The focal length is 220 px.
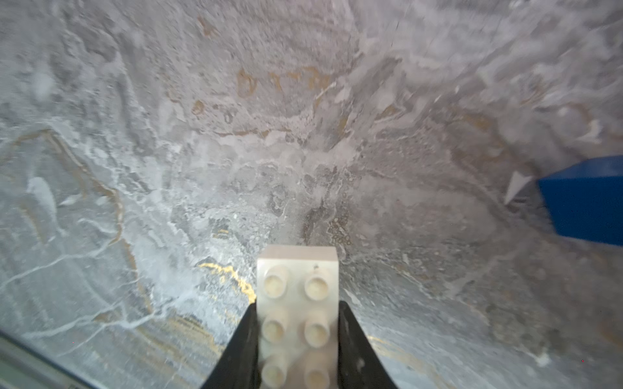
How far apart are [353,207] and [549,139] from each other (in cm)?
11.6

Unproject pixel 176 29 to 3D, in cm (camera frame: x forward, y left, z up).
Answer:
(13.7, 7.7, 9.6)

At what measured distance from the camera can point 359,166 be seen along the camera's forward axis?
13.1 centimetres

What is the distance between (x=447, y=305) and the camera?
0.13 meters

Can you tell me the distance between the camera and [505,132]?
126mm

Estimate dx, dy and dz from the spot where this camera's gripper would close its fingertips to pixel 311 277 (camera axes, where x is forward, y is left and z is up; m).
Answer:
(-0.011, -0.004, 0.020)

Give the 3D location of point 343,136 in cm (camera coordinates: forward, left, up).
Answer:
(13.1, -2.7, 3.1)

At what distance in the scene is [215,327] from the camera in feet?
0.45

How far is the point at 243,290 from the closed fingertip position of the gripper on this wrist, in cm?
5.4

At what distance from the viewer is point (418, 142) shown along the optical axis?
12.8 centimetres

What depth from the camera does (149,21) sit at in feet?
0.45

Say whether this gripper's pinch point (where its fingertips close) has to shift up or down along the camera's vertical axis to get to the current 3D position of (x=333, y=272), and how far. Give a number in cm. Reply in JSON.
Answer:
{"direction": "up", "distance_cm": 2.1}

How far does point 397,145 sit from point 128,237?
0.18 meters

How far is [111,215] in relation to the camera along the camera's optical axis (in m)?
0.14

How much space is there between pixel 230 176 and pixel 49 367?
0.556 feet

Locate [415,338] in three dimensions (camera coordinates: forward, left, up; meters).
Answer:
(0.129, -0.069, -0.081)

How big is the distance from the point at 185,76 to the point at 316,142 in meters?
0.09

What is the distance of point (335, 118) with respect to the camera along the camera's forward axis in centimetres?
13.1

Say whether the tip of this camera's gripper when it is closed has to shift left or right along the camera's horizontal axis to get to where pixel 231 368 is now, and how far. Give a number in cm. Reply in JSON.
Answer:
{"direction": "left", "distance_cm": 2.0}

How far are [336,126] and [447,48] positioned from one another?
0.252ft

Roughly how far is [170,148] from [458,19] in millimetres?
188

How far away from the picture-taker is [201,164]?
0.448 ft
